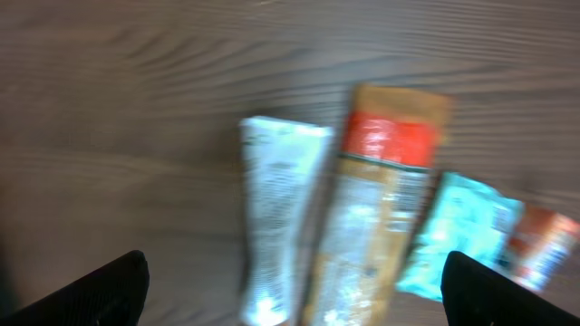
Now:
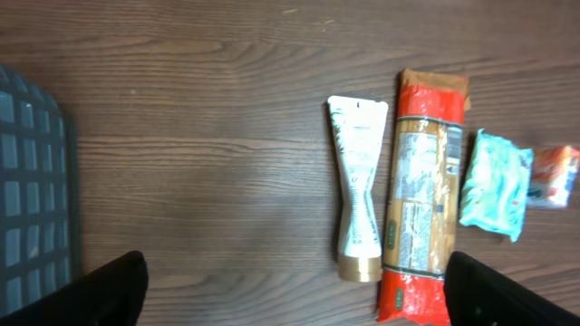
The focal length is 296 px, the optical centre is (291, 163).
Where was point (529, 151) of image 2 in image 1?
[518, 205]
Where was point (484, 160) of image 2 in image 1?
[448, 213]
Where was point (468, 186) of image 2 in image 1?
[421, 242]
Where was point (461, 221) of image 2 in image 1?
[399, 285]
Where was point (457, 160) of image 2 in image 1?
[408, 214]
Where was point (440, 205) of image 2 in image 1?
[373, 268]
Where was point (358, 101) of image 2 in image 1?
[286, 127]
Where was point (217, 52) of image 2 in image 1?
[111, 44]
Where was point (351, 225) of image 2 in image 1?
[250, 288]
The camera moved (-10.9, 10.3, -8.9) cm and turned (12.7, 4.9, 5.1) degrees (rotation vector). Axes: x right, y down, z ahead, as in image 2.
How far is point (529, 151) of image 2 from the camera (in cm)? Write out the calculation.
Match in image 1: (518, 205)
Lens distortion: small
With the camera's turn undone = (518, 205) rotated by (-12.7, -4.9, -5.1) degrees = (495, 251)
Shift in y = 251 - 151 = 100 px
Pixels from centre = 251 - 163 = 88 px
Depth = (focal length · move down - pixels from centre · move ahead) / shift = (296 · 10.3 - 88 · (-8.9)) / 100 = (3048.8 - (-783.2)) / 100 = 3832 / 100 = 38.3 cm
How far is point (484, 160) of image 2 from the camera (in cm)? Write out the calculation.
Match in image 1: (448, 213)
Lens distortion: small
With the camera's turn undone = (448, 213) rotated by (-12.7, -4.9, -5.1) degrees = (432, 267)
Shift in y = 267 - 160 = 107 px
Pixels from centre = 267 - 163 = 104 px
Depth = (focal length · move down - pixels from centre · move ahead) / shift = (296 · 10.3 - 104 · (-8.9)) / 107 = (3048.8 - (-925.6)) / 107 = 3974.4 / 107 = 37.1 cm
